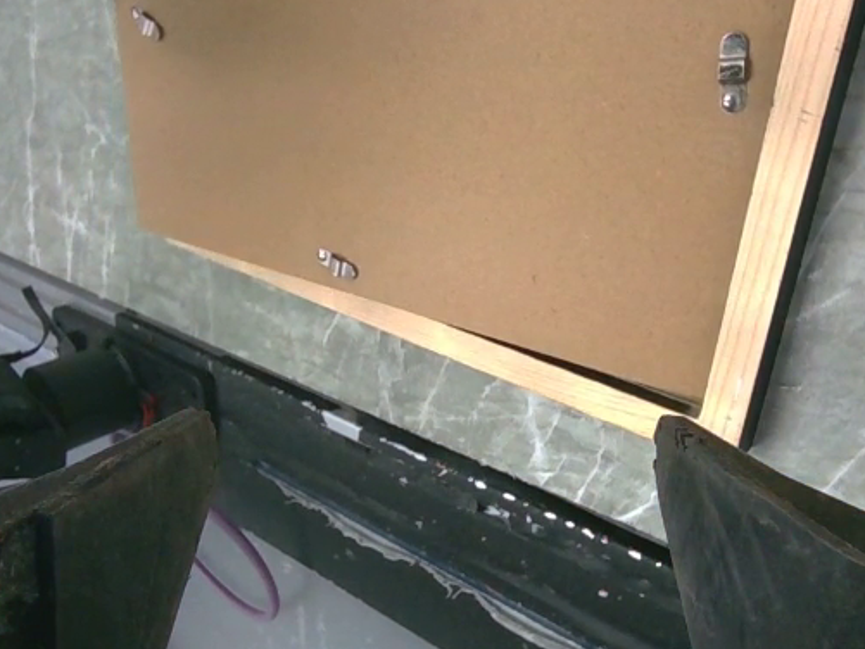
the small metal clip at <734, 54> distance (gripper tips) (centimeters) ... 15.3
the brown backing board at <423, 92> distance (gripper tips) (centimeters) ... 19.2
